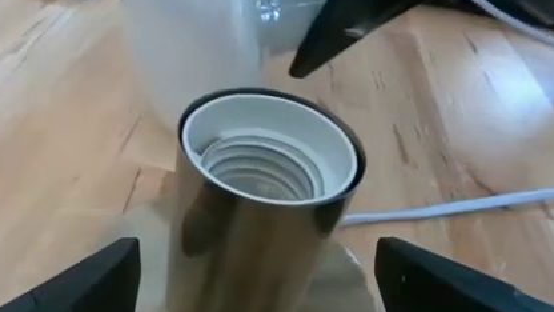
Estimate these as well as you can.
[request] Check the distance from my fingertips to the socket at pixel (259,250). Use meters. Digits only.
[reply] 0.008
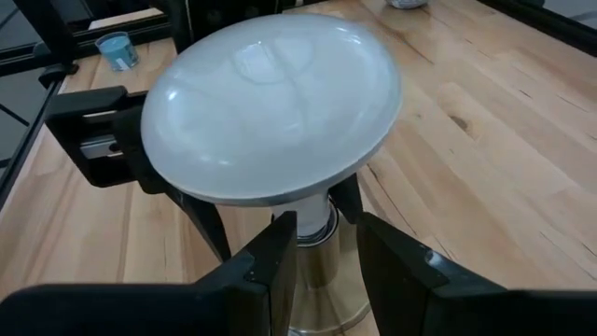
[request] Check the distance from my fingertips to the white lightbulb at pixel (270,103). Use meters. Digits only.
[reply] 0.047
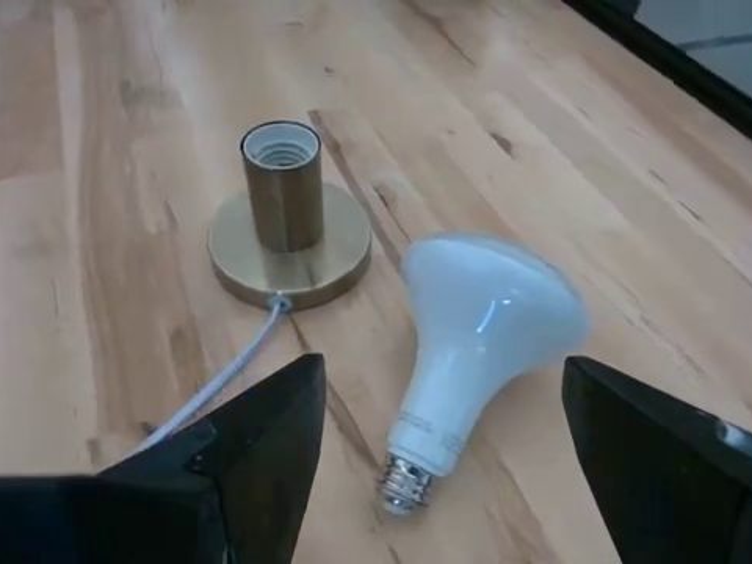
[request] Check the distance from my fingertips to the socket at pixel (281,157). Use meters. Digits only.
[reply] 0.180
